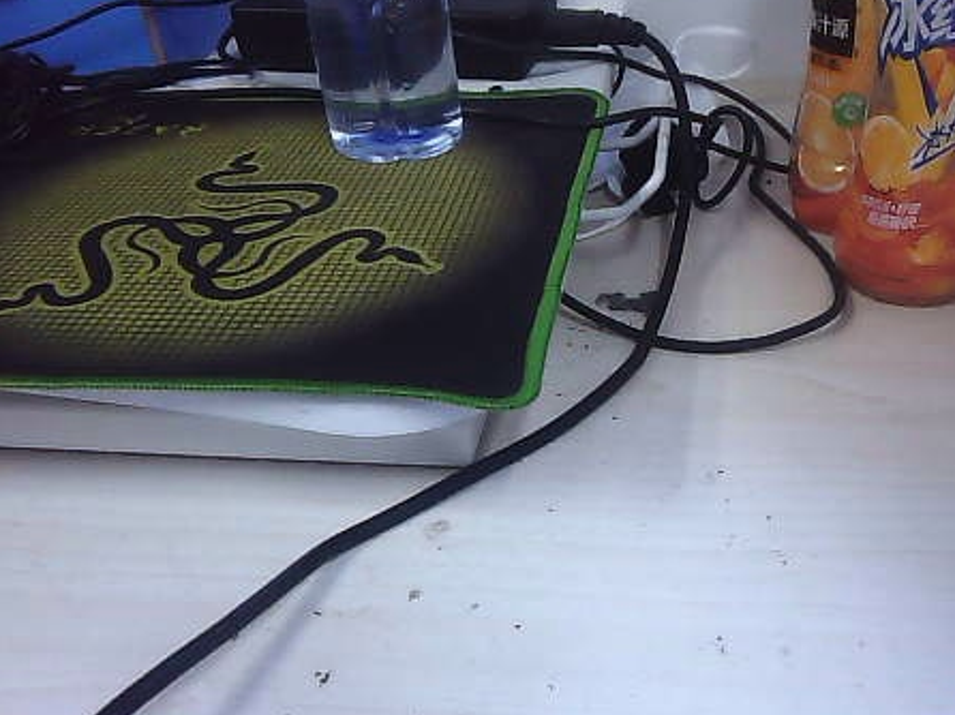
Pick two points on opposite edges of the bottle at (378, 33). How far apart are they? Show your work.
True size: about 5.3 cm
Edges: (314, 44), (447, 22)
Apparent size = sqrt((447 - 314)^2 + (44 - 22)^2) = 135 px
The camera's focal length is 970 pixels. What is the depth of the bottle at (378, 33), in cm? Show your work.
Distance = focal length * true size / apparent size = 970 * 5.3 / 135 = 38.1 cm
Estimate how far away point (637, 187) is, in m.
0.48
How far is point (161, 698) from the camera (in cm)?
27.3
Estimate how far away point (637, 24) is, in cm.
51.8
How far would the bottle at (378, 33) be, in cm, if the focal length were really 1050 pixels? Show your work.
Distance = focal length * true size / apparent size = 1050 * 5.3 / 135 = 41.2 cm
